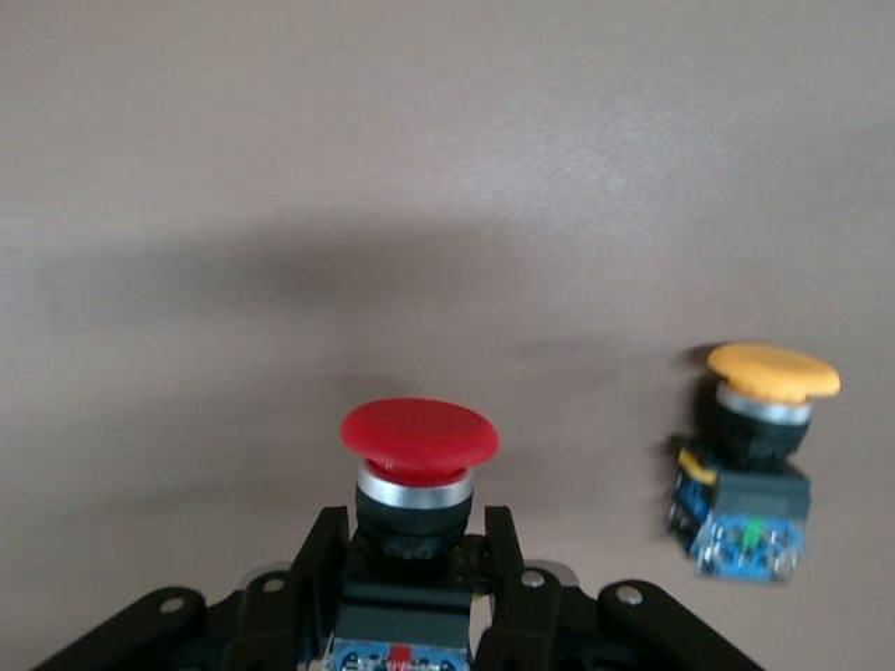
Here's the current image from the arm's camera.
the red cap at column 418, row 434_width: 38 millimeters
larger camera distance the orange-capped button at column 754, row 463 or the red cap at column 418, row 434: The orange-capped button
